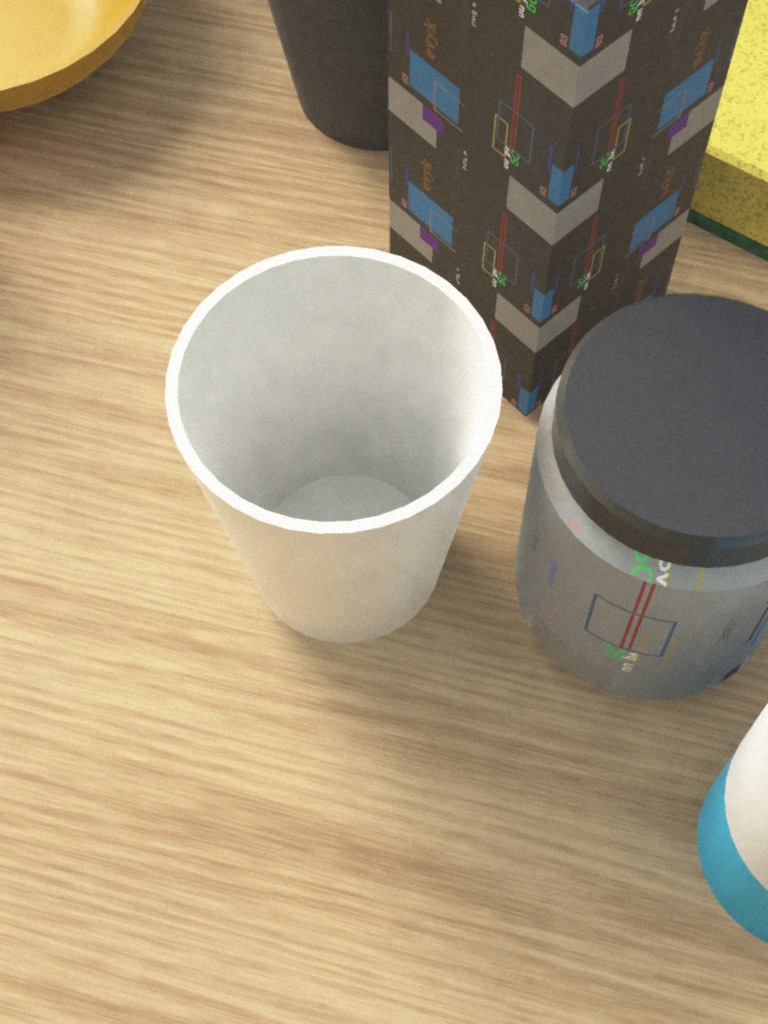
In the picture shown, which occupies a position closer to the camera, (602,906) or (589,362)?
(589,362)

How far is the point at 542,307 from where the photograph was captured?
1.388 feet

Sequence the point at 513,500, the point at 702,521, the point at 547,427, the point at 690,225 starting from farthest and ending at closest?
the point at 690,225, the point at 513,500, the point at 547,427, the point at 702,521

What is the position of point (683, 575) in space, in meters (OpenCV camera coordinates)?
(0.074, 0.016, 0.357)

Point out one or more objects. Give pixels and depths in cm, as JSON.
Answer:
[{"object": "jar", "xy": [653, 500], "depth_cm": 34.7}]

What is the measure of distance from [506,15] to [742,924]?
25.1 cm

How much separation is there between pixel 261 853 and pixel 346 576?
9.2 cm

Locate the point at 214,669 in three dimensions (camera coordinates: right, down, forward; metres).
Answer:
(-0.052, 0.048, 0.441)

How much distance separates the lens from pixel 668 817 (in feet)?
1.374

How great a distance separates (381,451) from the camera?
452 millimetres

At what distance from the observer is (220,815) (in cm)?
42.0

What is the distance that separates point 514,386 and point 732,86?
131mm

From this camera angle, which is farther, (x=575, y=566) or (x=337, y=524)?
(x=575, y=566)

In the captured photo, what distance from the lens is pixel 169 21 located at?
562mm

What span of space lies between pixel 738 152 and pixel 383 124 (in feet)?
0.408

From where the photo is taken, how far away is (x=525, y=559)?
1.373 feet

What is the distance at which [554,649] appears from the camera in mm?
429

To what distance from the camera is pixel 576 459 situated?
0.353 meters
